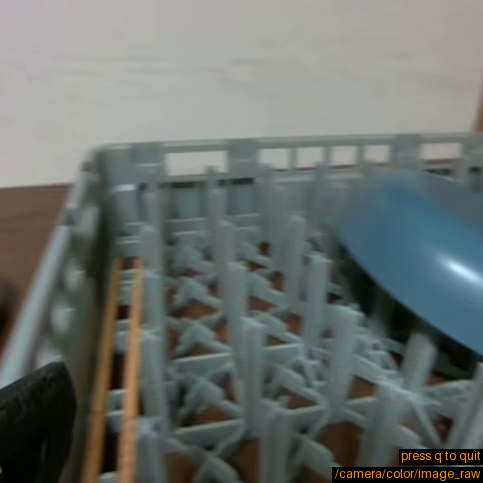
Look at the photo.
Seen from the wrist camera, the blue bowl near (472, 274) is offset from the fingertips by 10cm to the right.
